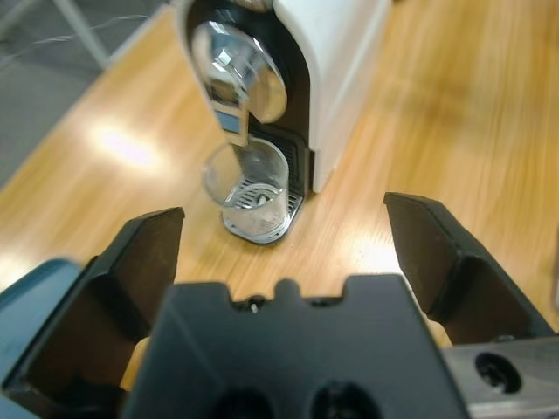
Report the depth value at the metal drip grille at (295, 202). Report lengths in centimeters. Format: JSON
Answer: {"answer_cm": 29.6}
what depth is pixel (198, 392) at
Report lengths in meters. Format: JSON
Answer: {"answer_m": 0.041}
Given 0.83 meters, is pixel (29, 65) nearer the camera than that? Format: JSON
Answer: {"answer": false}
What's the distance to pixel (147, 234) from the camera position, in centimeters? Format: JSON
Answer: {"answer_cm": 9.2}
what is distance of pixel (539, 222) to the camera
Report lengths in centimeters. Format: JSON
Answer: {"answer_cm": 29.6}
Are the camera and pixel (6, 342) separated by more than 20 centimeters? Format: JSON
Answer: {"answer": true}
